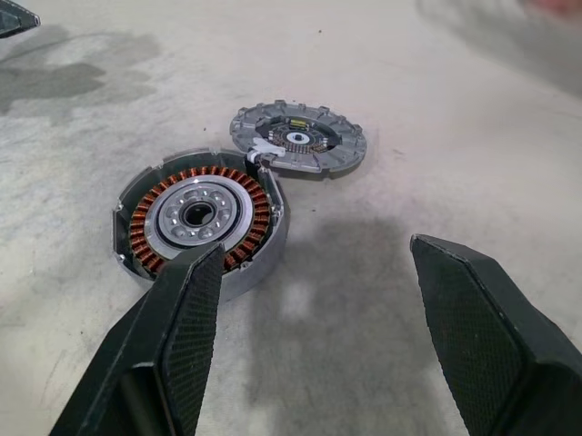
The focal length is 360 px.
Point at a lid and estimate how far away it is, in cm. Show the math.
Position in the image: (320, 141)
Edge pixels: (230, 126), (366, 147)
Size in pixels = √((366 − 230)² + (147 − 126)²) = 138 px
Physical size ≈ 9.4 cm
Distance from the camera = focal length × physical size ÷ size in pixels = 360 × 9.4 ÷ 138 = 24.5 cm
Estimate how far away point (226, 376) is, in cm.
16.6
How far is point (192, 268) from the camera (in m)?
0.079
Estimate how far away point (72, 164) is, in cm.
25.1
